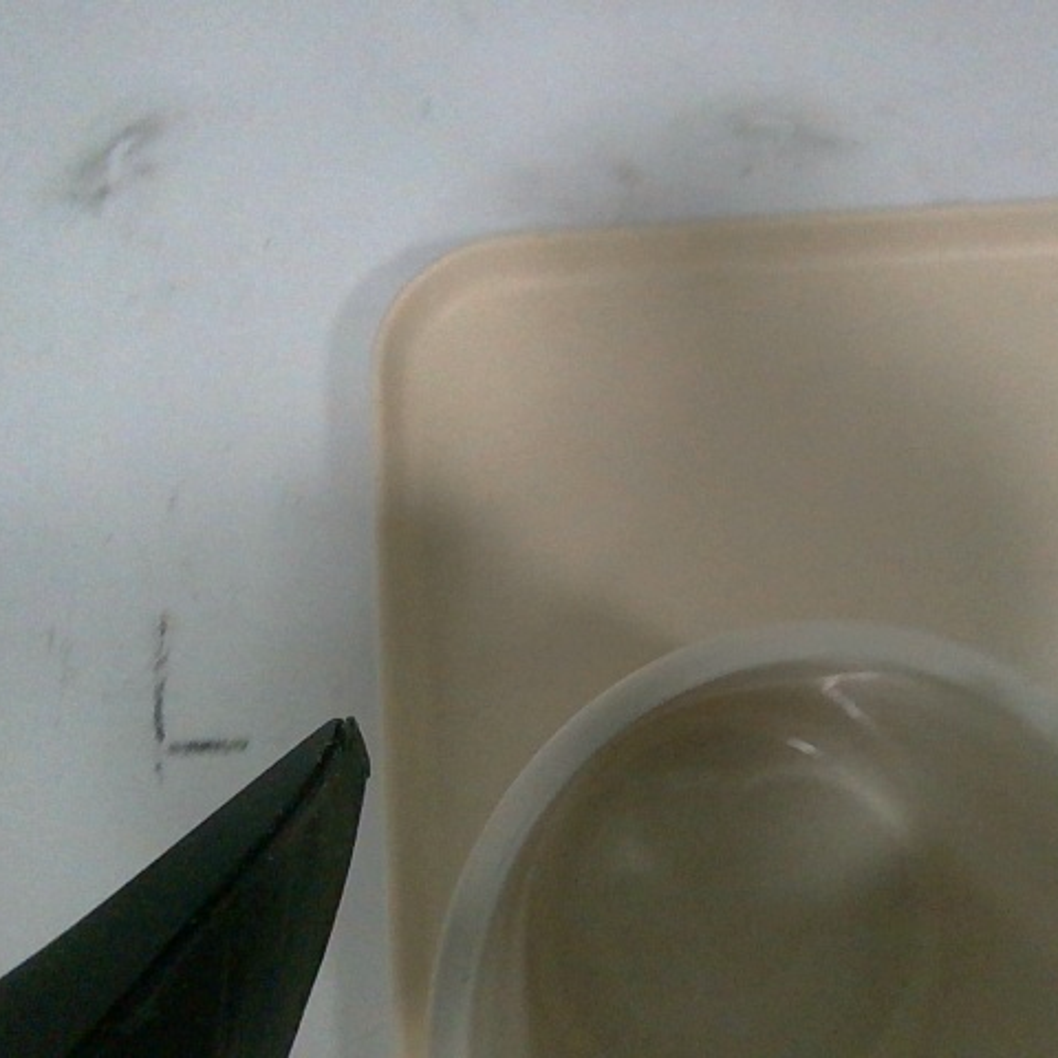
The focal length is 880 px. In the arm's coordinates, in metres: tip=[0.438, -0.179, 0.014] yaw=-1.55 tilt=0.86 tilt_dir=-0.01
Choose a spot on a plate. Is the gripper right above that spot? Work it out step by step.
Plate: pixel (803, 441)
Where the gripper would land: (644, 778)
Offset right in the image ≈ 0.035 m
Offset up in the image ≈ 0.074 m
Image right, in the arm's axes = (cos(yaw), sin(yaw)) = (cos(-1.55), sin(-1.55)) = (0.021, -1.000)
Image up, in the arm's axes = (-sin(yaw), cos(yaw)) = (1.000, 0.021)
Move = offset right × image right + offset up × image up = 0.035 × (0.021, -1.000) + 0.074 × (1.000, 0.021) = (0.075, -0.033) m
Goal = tip + move = (0.438, -0.179) + (0.075, -0.033) = (0.513, -0.212) m
Length of the move = √(0.075² + (-0.033)²) = 0.082 m
Lined up (within 0.02 m)? 0.082 ≥ 0.02, so no
